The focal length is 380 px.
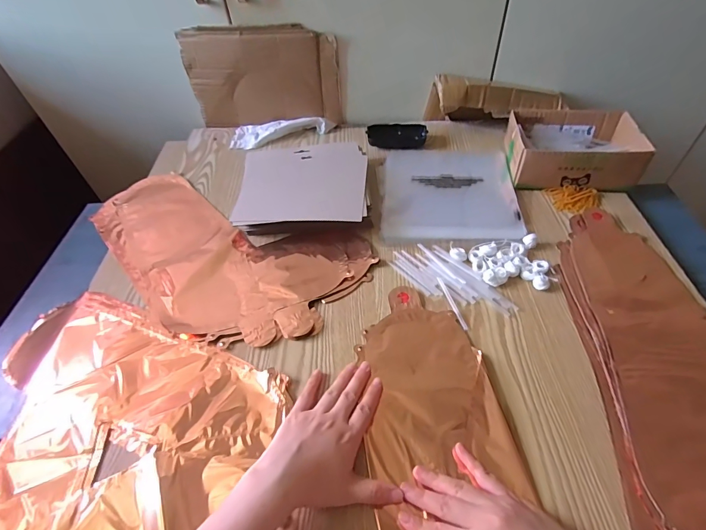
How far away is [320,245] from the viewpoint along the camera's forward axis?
0.56m

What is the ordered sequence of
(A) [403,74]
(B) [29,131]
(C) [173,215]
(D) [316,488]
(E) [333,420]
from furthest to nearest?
(B) [29,131]
(A) [403,74]
(C) [173,215]
(E) [333,420]
(D) [316,488]

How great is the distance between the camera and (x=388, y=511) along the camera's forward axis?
34.3 cm

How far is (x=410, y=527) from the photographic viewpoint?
32.8 cm

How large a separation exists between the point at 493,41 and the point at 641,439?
650mm

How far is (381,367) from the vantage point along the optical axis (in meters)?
0.43

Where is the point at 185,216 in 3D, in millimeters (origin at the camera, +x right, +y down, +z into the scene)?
(-275, -80, 626)

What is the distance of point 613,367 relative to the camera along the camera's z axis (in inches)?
16.31

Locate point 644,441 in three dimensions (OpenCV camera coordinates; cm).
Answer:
(27.9, 16.9, 36.5)

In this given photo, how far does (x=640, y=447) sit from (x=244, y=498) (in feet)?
1.20

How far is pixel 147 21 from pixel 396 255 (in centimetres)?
81.3

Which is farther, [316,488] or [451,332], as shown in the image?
[451,332]

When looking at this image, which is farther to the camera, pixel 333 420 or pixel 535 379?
pixel 535 379

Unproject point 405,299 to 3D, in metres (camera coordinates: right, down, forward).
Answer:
(0.067, 0.044, 0.488)

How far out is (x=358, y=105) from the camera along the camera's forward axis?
75.8cm

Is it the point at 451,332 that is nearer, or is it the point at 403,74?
the point at 451,332

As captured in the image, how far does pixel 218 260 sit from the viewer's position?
1.805ft

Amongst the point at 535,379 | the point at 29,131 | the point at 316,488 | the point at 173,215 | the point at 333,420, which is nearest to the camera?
the point at 316,488

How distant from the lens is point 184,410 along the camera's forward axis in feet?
1.35

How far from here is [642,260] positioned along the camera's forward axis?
0.50 m

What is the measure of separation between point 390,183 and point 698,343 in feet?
1.46

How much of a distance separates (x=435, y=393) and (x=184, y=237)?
1.435ft

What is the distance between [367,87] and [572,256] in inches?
18.85
